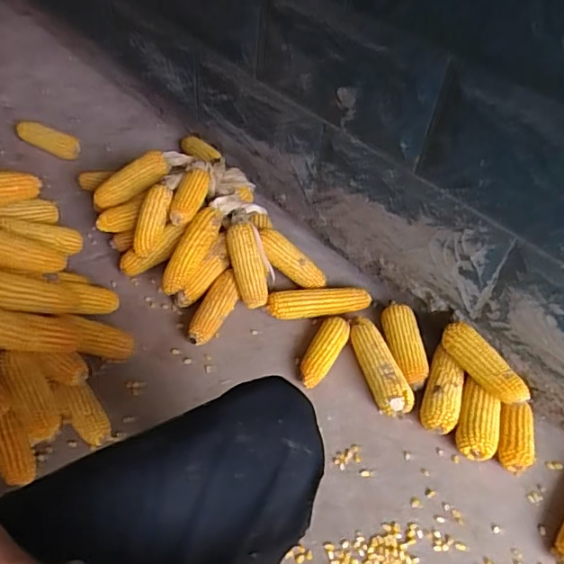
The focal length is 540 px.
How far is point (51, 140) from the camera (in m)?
1.35
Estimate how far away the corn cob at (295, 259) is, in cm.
108.7
